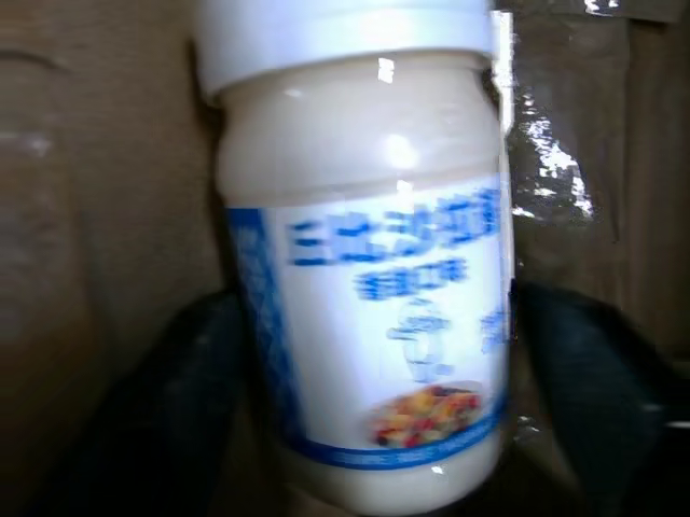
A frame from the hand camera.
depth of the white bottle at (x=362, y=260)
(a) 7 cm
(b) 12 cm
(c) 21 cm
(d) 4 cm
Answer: a
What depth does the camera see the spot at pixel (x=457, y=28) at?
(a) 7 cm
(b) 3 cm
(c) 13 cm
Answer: a
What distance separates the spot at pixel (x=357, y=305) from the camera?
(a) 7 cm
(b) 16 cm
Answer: a
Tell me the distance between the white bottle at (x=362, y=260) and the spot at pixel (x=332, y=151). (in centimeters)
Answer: 2 cm
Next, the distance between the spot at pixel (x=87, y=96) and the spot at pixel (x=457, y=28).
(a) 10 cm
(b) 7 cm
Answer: b
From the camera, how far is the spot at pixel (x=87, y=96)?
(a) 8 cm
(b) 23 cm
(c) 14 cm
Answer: a
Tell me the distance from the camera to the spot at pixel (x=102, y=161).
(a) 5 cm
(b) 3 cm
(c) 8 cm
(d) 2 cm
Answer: c
